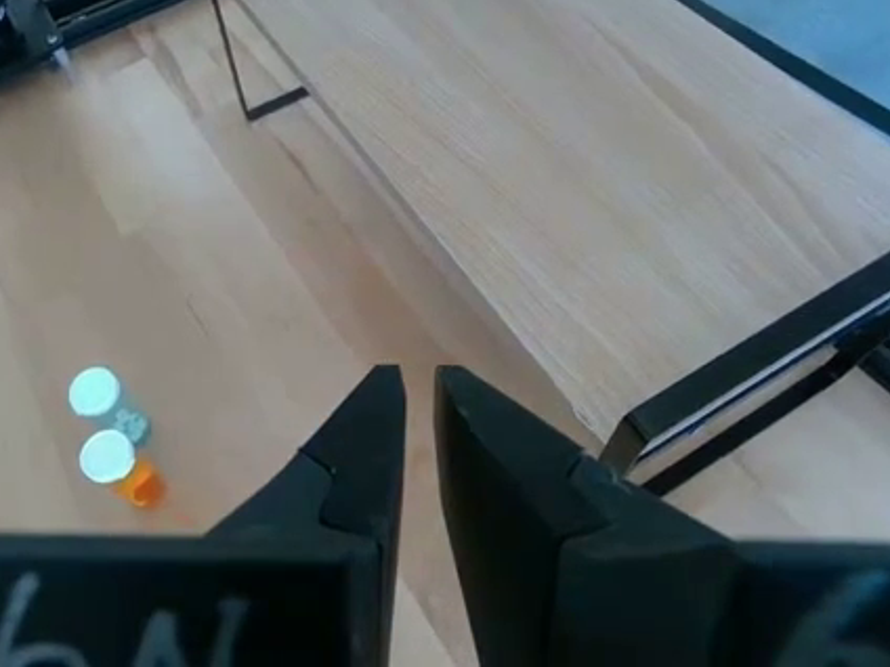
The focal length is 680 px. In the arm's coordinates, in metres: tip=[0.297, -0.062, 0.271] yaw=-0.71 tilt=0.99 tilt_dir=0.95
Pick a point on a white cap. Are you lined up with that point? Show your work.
White cap: at (108, 458)
Spot straight below the gripper: (444, 646)
Error right in the image: about -0.166 m
Error up in the image: about 0.080 m
Image right, in the arm's axes = (cos(yaw), sin(yaw)) = (cos(-0.71), sin(-0.71)) = (0.758, -0.652)
Image up, in the arm's axes = (-sin(yaw), cos(yaw)) = (0.652, 0.758)
Move = error right * image right + error up * image up = -0.166 * (0.758, -0.652) + 0.080 * (0.652, 0.758) = (-0.074, 0.169) m
New position = tip + move = (0.297, -0.062) + (-0.074, 0.169) = (0.223, 0.107) m
Distance to move = sqrt((-0.074)^2 + 0.169^2) = 0.184 m
Lined up (within 0.02 m)? 0.184 >= 0.02, so no
